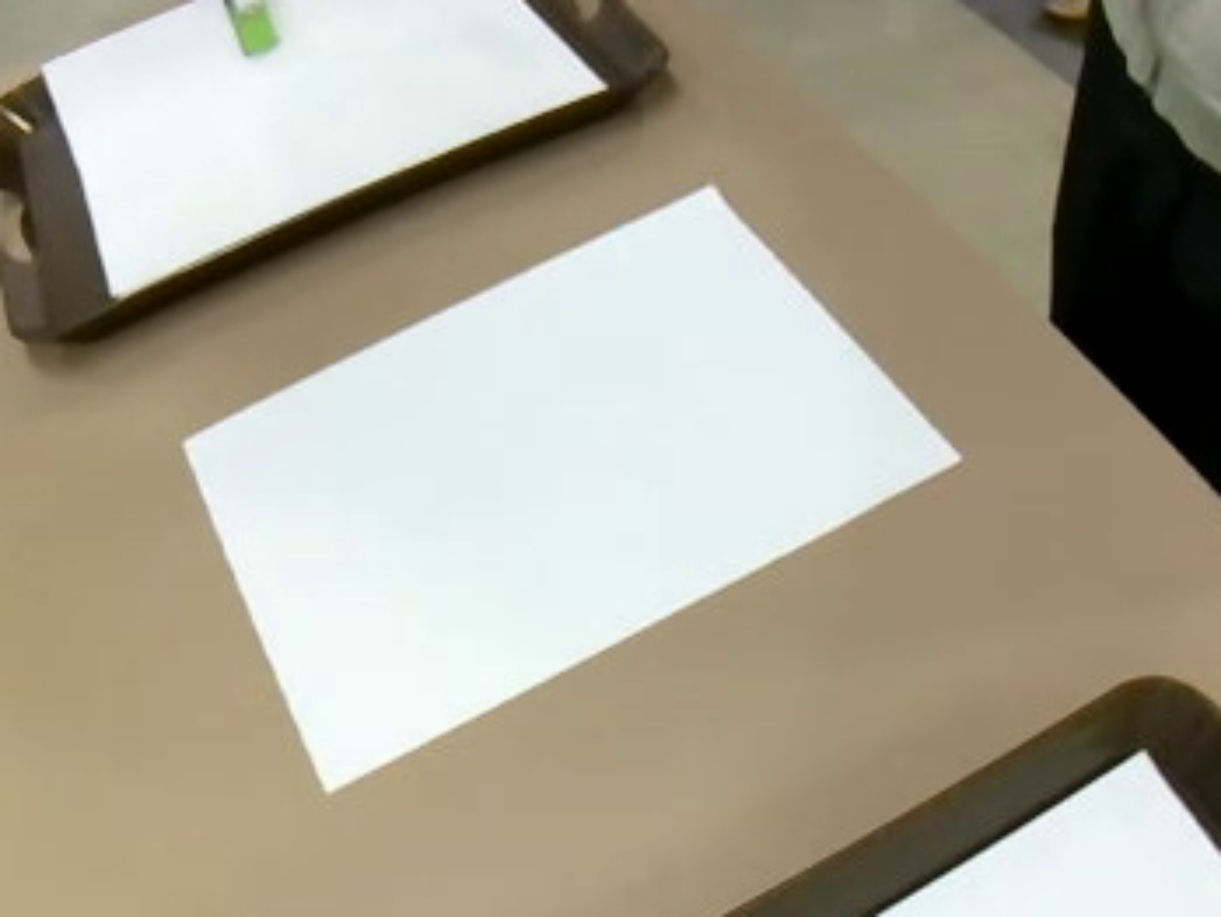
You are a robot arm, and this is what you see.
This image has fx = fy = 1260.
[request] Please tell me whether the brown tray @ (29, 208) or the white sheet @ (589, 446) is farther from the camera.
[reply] brown tray
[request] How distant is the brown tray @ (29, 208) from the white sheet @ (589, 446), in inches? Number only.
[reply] 16.6
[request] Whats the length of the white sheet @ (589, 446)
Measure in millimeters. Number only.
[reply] 292
